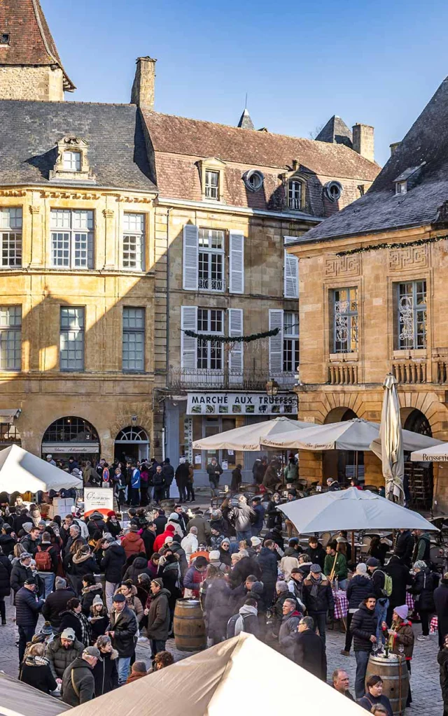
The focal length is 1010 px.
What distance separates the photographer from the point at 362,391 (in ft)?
89.7

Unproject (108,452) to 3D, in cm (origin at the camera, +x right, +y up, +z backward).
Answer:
(-393, -320, -3412)

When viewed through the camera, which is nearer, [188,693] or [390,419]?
[188,693]

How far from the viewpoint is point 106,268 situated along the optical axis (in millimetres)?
34375

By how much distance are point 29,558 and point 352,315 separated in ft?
50.8

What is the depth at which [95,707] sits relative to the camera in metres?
5.87

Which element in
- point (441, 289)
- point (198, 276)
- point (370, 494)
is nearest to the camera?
point (370, 494)

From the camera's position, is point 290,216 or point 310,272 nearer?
point 310,272

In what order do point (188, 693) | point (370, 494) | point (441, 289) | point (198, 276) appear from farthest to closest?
point (198, 276) → point (441, 289) → point (370, 494) → point (188, 693)

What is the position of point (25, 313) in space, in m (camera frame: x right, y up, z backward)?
(-6.66, 1.49, -33.75)

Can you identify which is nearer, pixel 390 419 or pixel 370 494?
pixel 370 494

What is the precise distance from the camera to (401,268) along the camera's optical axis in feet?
87.2

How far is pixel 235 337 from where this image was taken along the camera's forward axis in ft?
120

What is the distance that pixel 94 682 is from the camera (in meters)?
10.3

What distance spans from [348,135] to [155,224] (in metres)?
15.9

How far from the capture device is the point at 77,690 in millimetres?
9766

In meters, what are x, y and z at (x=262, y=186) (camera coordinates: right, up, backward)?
(1.44, 6.47, -37.88)

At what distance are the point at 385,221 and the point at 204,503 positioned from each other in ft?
32.5

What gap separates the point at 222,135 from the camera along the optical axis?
3859 cm

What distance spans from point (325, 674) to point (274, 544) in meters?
4.33

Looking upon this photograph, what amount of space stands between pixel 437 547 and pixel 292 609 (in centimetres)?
694

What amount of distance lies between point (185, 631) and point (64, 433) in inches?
819

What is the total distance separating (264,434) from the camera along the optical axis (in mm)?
23875
